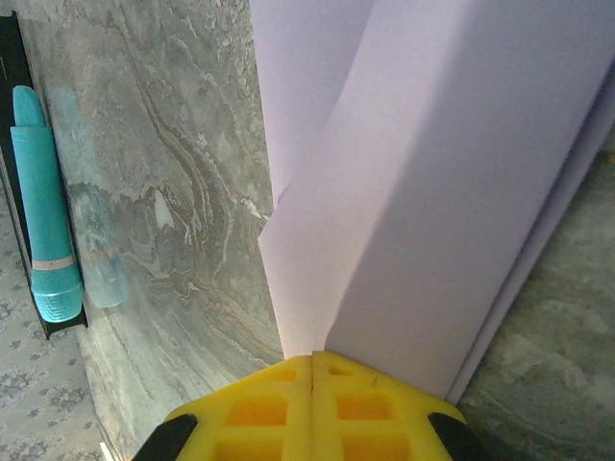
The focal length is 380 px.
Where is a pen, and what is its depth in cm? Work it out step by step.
Location: (43, 221)
Opposite edges: (28, 87), (61, 323)
Span in pixels = √((61 − 28)² + (323 − 87)²) = 238 px
Actual span ≈ 24.0 cm
Depth = focal length × actual span / span in pixels = 380 × 24.0 / 238 = 38.3 cm
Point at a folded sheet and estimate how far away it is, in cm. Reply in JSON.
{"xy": [432, 192], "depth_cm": 6.1}
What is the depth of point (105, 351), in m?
0.39
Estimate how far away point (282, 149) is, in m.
0.09
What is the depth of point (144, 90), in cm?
15.5
